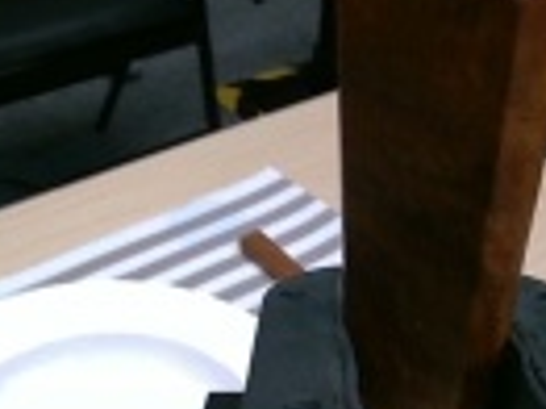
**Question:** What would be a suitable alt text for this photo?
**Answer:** A gripper holds a brown wooden object above a table set with a white plate and a cloth.

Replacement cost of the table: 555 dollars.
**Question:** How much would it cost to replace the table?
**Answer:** Replacing the table would cost 555 dollars.

**Question:** With the point near (435, 181) as zero, what's the depth of the spot at pixel (235, 169)? Roughly is fine. Use a full sentence.
**Answer:** How much farther the spot at pixel (235, 169) is than the point near (435, 181) from the camera: 21 in.

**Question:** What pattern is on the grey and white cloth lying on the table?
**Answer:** Stripes

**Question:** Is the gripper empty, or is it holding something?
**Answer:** The gripper is holding a brown wooden object.

